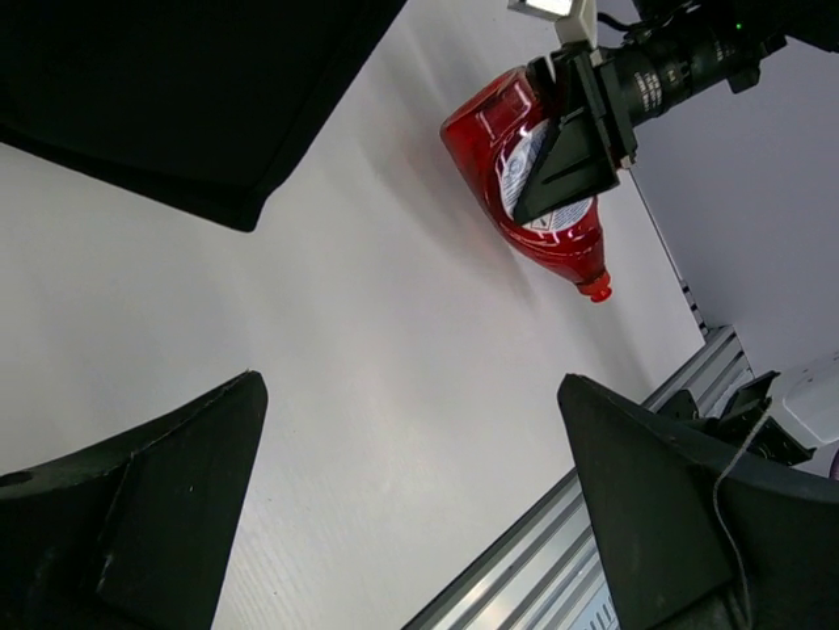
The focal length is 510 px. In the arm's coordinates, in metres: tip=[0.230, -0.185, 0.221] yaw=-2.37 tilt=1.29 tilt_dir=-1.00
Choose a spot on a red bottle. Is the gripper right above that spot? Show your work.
Red bottle: at (493, 137)
Going straight down, the gripper lands at: (220, 448)
Error right in the image ≈ 0.140 m
Error up in the image ≈ 0.230 m
Image right, in the arm's axes = (cos(yaw), sin(yaw)) = (cos(-2.37), sin(-2.37)) = (-0.717, -0.697)
Image up, in the arm's axes = (-sin(yaw), cos(yaw)) = (0.697, -0.717)
Move = error right · image right + error up · image up = 0.140 · (-0.717, -0.697) + 0.230 · (0.697, -0.717) = (0.060, -0.262) m
New position = tip + move = (0.230, -0.185) + (0.060, -0.262) = (0.290, -0.447) m
Distance to move = √(0.060² + (-0.262)²) = 0.269 m
Lined up (within 0.02 m)? 0.269 ≥ 0.02, so no
